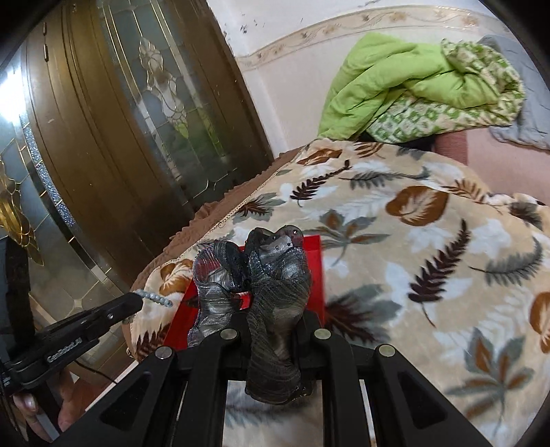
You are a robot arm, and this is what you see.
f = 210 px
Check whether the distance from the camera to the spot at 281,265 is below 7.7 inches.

yes

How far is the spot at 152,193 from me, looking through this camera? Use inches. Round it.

30 inches

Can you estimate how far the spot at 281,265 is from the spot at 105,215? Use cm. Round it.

85 centimeters

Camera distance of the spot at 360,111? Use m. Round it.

0.51 meters

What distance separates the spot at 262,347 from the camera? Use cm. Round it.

8 centimeters

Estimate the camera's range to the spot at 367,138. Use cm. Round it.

57 centimeters

